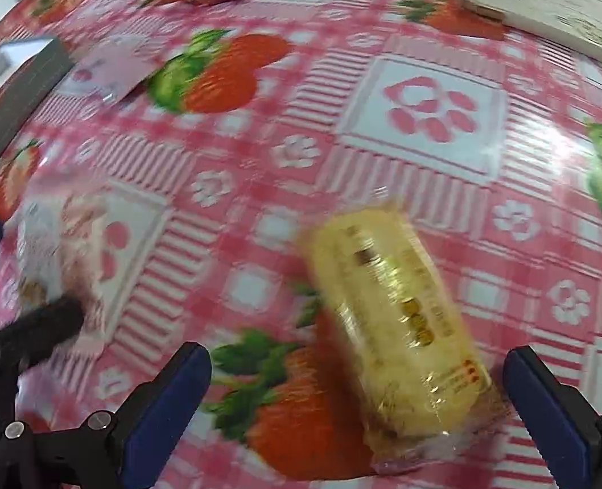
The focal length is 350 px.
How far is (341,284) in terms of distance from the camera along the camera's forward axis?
0.354 ft

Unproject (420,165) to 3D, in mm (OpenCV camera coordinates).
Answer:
(49, -33, 137)

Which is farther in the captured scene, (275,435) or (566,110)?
(566,110)

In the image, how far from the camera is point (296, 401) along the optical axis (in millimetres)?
107

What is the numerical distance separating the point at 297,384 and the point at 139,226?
9.5cm

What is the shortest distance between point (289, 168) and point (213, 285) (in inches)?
2.24

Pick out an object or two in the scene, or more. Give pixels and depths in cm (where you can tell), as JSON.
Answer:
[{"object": "packet", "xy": [50, 244]}, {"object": "white board", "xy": [568, 11], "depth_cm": 17.4}]

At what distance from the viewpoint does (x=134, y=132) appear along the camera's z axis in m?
0.17

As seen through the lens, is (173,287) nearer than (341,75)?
Yes

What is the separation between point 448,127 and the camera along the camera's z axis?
0.14 metres

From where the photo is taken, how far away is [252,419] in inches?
4.19

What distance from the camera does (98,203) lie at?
15.5 centimetres

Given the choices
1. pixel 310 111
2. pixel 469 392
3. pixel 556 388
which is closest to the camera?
pixel 556 388

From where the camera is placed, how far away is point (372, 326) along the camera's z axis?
10.1 cm

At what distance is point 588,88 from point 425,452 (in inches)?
8.82

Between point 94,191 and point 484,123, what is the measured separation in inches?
7.75

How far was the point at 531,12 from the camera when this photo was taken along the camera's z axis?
171 millimetres

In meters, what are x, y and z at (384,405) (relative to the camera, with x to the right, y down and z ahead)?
(0.023, 0.048, 0.093)
